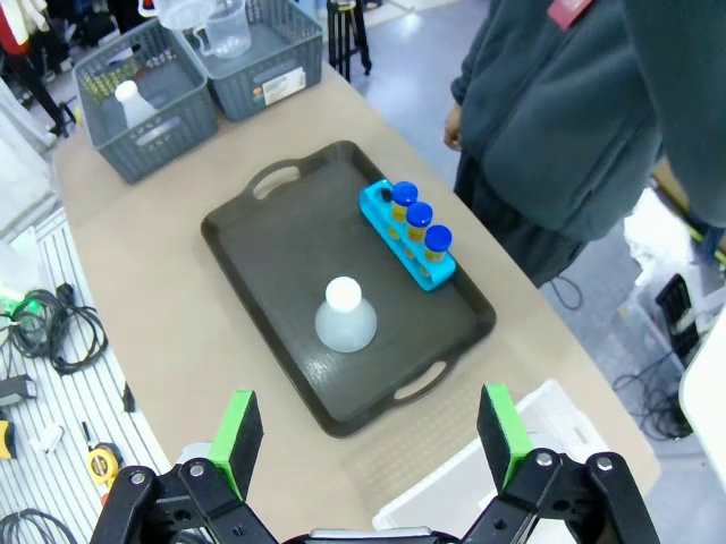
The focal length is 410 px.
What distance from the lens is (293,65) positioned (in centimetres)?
65.5

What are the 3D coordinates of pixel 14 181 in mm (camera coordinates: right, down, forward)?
(-1644, -459, 1393)

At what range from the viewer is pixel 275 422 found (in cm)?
52.8

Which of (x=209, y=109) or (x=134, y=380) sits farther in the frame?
(x=209, y=109)

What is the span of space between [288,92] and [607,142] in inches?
21.95

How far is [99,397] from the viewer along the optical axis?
651 mm

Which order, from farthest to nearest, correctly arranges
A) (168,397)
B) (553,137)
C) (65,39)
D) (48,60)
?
(65,39) > (48,60) > (168,397) > (553,137)

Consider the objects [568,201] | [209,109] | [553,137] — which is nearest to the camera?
[553,137]

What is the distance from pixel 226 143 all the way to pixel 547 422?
2.269ft

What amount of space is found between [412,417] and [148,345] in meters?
0.401

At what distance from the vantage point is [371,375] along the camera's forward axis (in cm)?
55.0

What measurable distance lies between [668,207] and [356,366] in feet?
6.589

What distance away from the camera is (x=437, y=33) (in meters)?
2.123

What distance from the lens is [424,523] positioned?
1.593ft

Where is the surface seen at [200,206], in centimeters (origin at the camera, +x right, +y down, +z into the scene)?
(-27.1, -12.1, 64.1)

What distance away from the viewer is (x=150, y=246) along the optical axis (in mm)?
614

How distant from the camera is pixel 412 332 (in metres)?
0.570

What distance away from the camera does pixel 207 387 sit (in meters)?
0.542

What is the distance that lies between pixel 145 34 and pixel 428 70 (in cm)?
165.3

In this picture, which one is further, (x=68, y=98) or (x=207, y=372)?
(x=68, y=98)

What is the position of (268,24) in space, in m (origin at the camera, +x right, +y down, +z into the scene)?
(-0.221, -0.589, 0.808)

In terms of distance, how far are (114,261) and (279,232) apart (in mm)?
293

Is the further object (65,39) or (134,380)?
(65,39)
